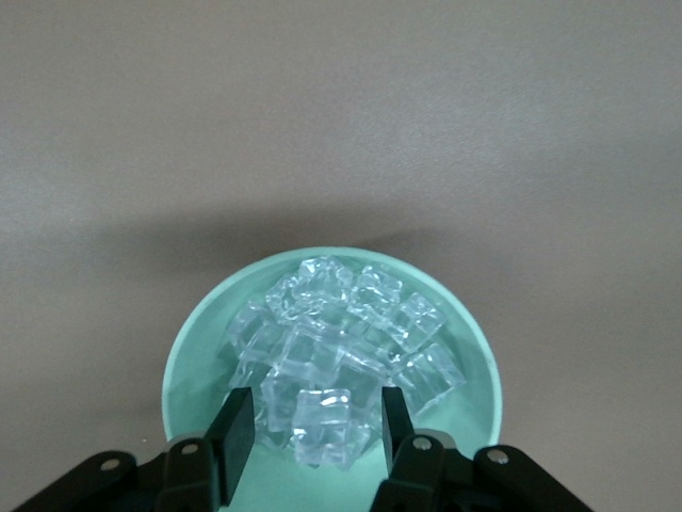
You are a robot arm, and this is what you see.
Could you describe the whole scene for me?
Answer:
A round, mint-green bowl holding a heap of transparent cubes sits on a plain, greyish-brown surface. Two black gripper fingers reach in from the bottom edge, one on each side of the front of the pile. The rest of the surface is empty, with soft shadows behind the bowl.
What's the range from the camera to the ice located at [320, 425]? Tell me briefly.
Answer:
The distance between the lens and the ice located at [320, 425] is 19.2 centimeters.
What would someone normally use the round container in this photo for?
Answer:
A bowl like this is normally used for holding or serving food.
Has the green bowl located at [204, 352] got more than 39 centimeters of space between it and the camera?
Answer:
No.
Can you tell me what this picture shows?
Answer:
A black two-fingered gripper is positioned over a pale green bowl filled with clear, ice-like cubes on a plain greyish-brown surface.
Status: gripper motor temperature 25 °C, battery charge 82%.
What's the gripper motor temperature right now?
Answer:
The gripper motor temperature is 25 °C.
